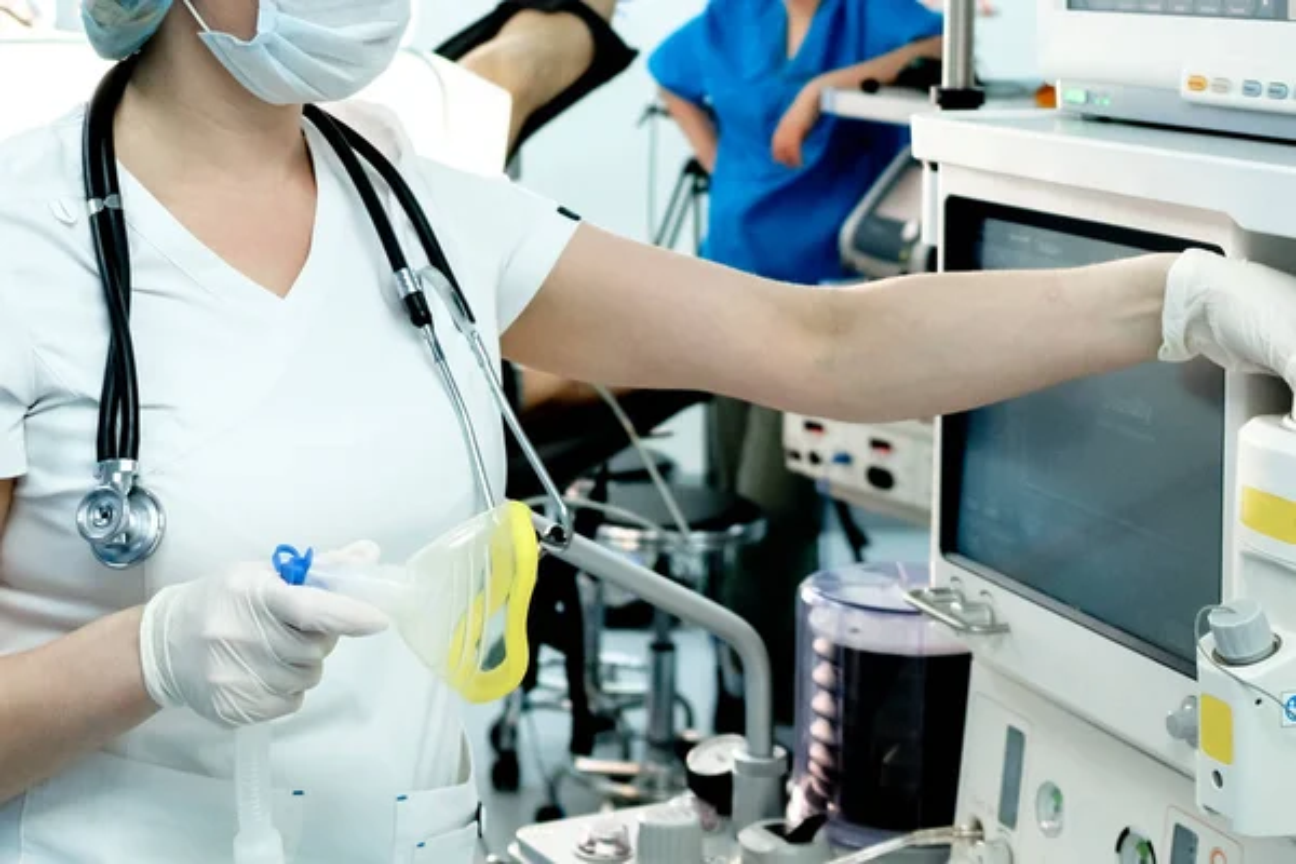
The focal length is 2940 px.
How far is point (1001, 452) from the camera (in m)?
2.04
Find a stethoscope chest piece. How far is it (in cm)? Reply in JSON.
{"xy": [122, 517], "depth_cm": 172.3}
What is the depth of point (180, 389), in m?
1.82
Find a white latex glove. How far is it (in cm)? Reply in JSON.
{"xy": [247, 640], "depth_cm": 166.3}
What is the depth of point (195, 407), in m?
1.82
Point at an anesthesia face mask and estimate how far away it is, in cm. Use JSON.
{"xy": [450, 599], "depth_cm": 171.5}
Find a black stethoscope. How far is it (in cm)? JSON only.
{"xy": [119, 400], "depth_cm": 176.2}
